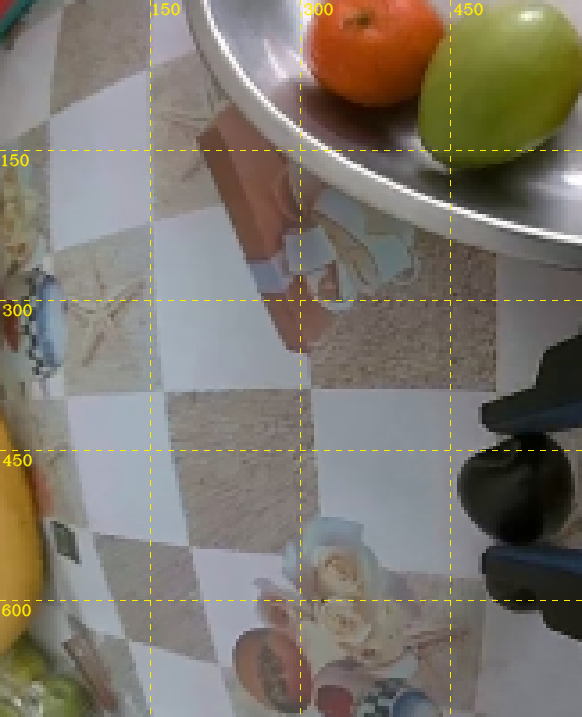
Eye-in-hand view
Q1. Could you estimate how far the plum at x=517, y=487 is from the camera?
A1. ~10.8cm

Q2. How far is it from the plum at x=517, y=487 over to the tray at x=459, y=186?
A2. ~7.8cm

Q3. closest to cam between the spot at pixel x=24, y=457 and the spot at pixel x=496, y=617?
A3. the spot at pixel x=496, y=617

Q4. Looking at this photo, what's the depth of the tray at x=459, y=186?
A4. ~13.2cm

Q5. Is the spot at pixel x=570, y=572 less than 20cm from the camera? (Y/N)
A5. Y

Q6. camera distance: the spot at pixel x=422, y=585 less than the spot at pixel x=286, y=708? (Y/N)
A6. Y

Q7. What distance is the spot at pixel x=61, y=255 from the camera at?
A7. ~22.7cm

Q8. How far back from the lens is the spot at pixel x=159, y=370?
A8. ~20.9cm

